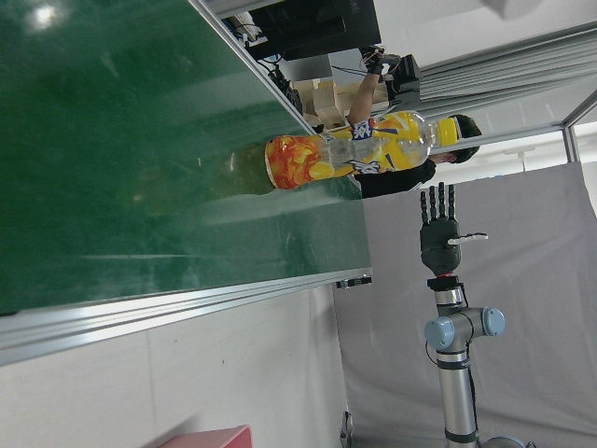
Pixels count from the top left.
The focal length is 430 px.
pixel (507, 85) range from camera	271 centimeters
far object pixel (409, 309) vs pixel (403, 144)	pixel (409, 309)
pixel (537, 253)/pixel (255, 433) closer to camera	pixel (255, 433)
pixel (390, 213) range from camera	163 centimeters
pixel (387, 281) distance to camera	161 centimeters
